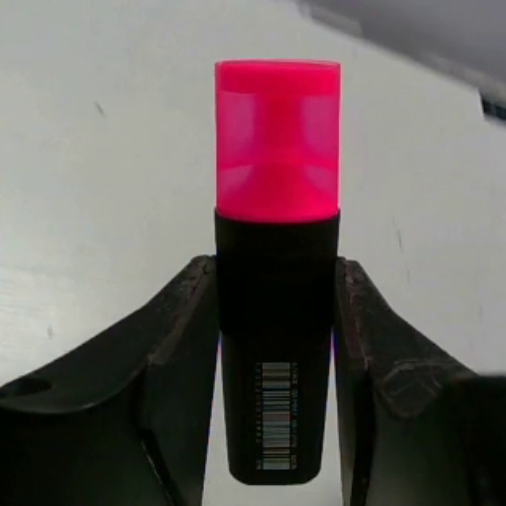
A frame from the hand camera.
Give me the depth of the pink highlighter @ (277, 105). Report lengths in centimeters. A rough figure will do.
12 centimeters
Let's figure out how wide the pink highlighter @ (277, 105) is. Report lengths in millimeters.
25 millimeters
